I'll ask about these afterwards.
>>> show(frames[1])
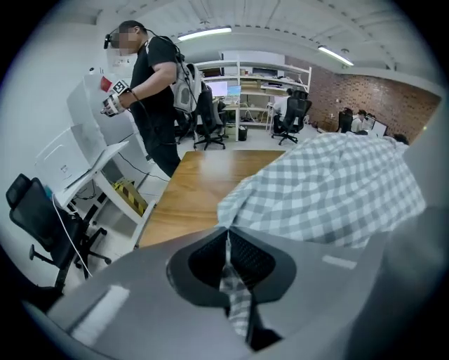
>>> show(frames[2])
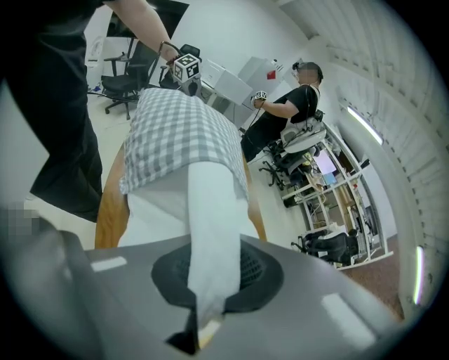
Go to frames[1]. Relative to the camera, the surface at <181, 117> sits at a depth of 2.7 m.
